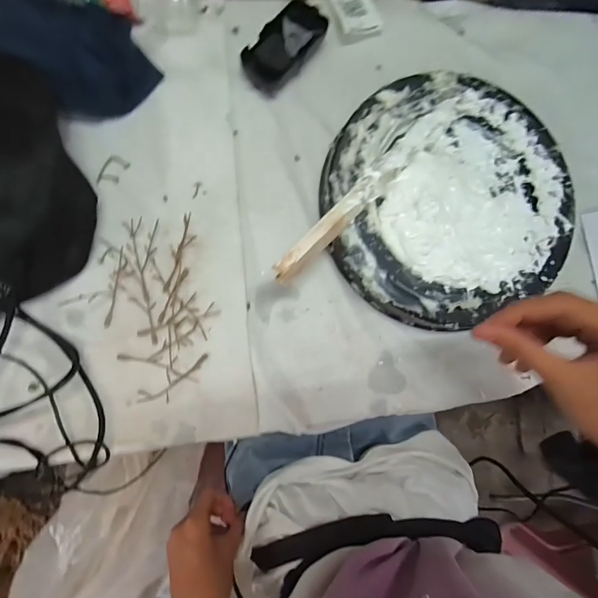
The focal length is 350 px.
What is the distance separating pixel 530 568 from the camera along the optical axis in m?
0.328

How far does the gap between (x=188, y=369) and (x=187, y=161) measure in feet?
0.735

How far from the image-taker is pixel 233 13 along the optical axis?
1.333 ft

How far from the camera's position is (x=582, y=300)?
8.83 inches

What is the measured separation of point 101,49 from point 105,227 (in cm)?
18.0

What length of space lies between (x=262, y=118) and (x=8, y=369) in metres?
0.367

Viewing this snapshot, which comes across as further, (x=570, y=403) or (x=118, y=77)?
(x=118, y=77)

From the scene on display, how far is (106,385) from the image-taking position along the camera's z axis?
35.5 cm

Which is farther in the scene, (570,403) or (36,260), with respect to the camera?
(36,260)

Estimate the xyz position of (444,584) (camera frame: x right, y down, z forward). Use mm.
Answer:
(115, 226, 278)

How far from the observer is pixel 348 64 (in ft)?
1.376

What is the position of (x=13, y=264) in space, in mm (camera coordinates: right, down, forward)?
(-248, -30, 305)

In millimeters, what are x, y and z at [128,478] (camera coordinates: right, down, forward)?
(-265, 280, 548)

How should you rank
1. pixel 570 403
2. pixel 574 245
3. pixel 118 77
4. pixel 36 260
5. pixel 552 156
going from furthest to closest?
pixel 574 245
pixel 552 156
pixel 118 77
pixel 36 260
pixel 570 403

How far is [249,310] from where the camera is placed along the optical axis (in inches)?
14.54

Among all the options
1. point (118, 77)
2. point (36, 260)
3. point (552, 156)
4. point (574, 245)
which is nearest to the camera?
point (36, 260)

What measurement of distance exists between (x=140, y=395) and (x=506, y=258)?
0.406 m

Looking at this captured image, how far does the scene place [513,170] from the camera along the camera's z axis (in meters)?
0.402

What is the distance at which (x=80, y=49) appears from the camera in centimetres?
34.6

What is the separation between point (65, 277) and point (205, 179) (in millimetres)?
174

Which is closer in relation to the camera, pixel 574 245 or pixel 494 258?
pixel 494 258

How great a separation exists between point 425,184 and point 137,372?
35.2 cm

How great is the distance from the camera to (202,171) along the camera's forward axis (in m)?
0.383
